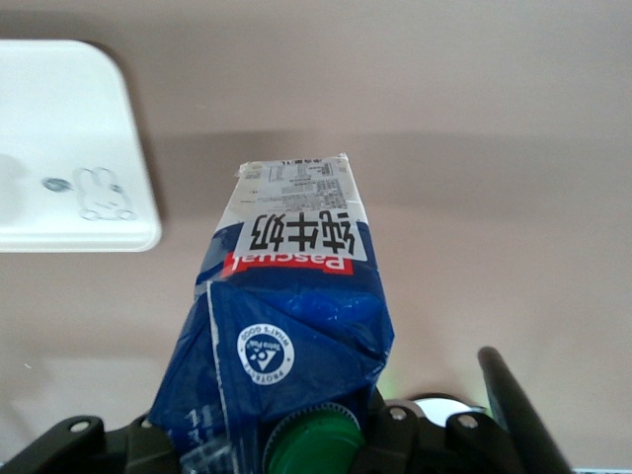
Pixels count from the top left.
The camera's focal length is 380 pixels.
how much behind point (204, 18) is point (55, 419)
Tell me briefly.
About 33.3 cm.

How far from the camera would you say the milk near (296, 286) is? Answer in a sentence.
It's 10.8 cm away.

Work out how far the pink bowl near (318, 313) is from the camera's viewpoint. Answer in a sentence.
The camera can't see the pink bowl from here.

